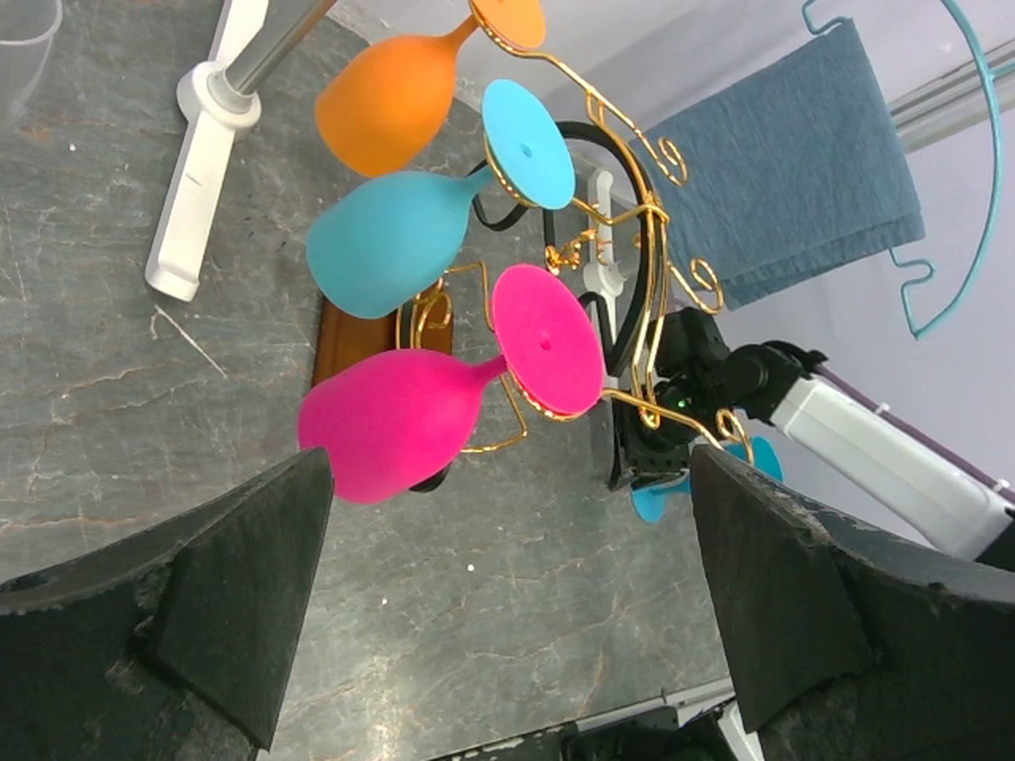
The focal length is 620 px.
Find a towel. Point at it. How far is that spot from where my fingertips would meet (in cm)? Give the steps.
Where the fingertips would meet: pixel (507, 459), depth ≈ 14.9 cm
Towel: pixel (798, 191), depth ≈ 61.0 cm
Ahead = object depth − fingertip depth = 61.0 − 14.9 = 46.1 cm
Right of the fingertips ≈ 28.1 cm
Down from the fingertips ≈ -20.6 cm
Total distance = √(ahead² + right² + down²) = √(46.1² + 28.1² + (-20.6)²) = 57.8 cm
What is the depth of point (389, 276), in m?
0.386
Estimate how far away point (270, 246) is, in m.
0.516
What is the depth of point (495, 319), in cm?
26.5
